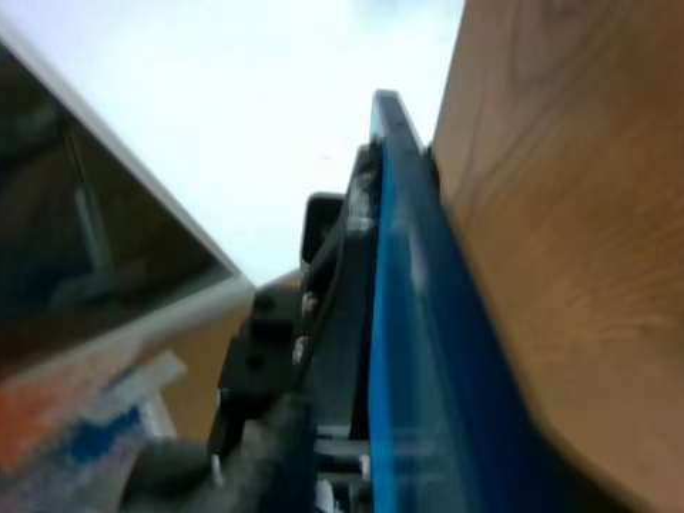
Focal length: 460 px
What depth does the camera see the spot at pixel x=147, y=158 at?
Approximately 448 millimeters.
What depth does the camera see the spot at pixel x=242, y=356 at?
Approximately 175 millimeters.
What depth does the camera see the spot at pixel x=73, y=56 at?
Approximately 328 millimeters.
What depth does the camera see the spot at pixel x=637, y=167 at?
Approximately 326 millimeters.
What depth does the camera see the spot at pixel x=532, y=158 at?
Approximately 453 millimeters.
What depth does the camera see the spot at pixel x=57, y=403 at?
Approximately 829 millimeters.
